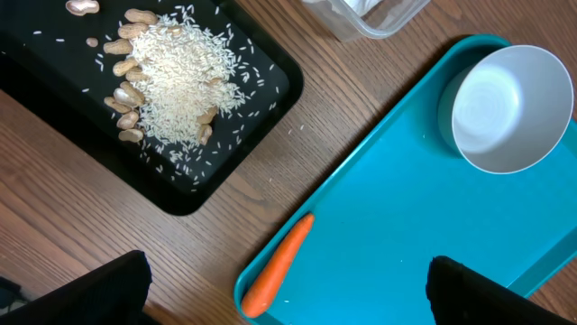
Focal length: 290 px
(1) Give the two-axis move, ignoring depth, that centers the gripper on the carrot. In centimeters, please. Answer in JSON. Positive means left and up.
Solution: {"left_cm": 3.3, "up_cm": -20.2}
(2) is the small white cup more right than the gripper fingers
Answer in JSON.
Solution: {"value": true}
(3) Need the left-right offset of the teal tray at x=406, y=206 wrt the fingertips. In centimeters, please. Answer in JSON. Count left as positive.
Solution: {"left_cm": -13.7}
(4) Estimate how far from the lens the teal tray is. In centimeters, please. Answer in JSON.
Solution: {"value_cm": 34.2}
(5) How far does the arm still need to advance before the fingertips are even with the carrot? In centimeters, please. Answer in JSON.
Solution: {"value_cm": 15.3}
